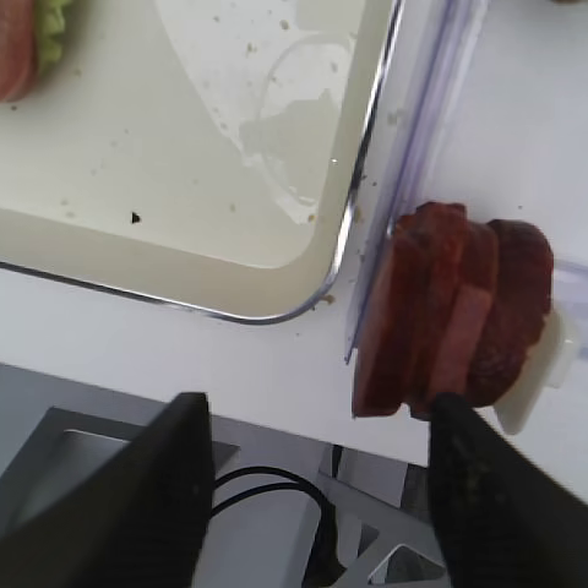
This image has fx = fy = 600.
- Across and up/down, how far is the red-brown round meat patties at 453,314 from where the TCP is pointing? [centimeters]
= 3 right, then 1 up
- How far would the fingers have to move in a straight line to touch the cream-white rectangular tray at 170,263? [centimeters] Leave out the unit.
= 12
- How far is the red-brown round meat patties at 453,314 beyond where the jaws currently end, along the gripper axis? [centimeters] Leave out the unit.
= 4
